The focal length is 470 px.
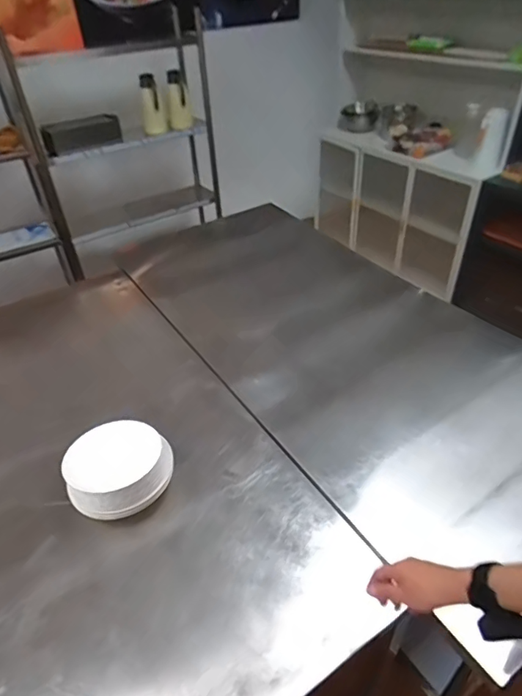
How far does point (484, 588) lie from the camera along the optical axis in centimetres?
56.7

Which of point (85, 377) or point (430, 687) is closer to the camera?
point (430, 687)

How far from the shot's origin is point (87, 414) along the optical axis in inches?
49.12

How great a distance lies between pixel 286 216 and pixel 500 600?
6.095 feet

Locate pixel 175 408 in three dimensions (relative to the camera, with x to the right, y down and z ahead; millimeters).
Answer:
(-227, 161, 1233)

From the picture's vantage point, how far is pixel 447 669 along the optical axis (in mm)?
1060

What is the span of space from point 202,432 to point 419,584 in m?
0.686

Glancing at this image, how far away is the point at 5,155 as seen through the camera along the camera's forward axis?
2.239 meters

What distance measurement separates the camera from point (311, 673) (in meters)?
0.746

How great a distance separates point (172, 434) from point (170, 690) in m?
0.585

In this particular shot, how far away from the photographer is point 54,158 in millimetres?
2411

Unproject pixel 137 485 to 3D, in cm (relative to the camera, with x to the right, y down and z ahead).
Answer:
(-24.2, 27.1, 91.8)

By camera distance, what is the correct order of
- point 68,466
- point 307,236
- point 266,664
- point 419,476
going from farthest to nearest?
point 307,236 > point 419,476 > point 68,466 > point 266,664

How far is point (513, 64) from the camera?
6.939 feet

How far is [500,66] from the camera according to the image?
86.15 inches

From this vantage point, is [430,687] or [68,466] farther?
[430,687]

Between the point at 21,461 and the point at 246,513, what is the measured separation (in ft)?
1.983

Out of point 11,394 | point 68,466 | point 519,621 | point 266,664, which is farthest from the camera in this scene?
point 11,394

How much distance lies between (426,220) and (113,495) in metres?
2.403

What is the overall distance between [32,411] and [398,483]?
0.940m

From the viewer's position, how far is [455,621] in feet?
2.509

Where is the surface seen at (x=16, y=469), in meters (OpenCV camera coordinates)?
(-0.605, 0.300, 1.155)

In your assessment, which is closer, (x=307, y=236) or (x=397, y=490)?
(x=397, y=490)
